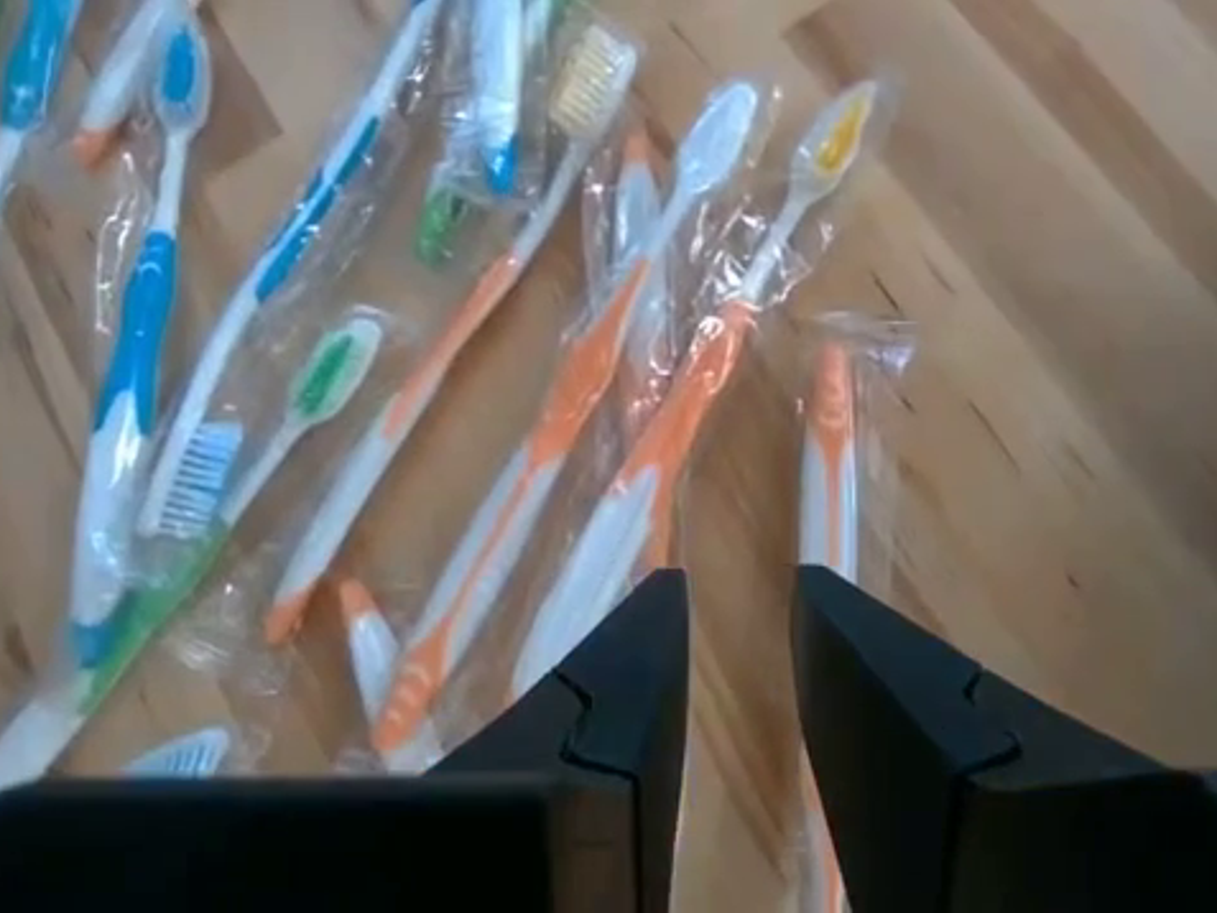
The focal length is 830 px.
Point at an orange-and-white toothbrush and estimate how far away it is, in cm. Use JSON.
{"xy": [715, 144], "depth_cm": 21.4}
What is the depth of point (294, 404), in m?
0.21
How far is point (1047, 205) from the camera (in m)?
0.21
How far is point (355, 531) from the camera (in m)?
0.21
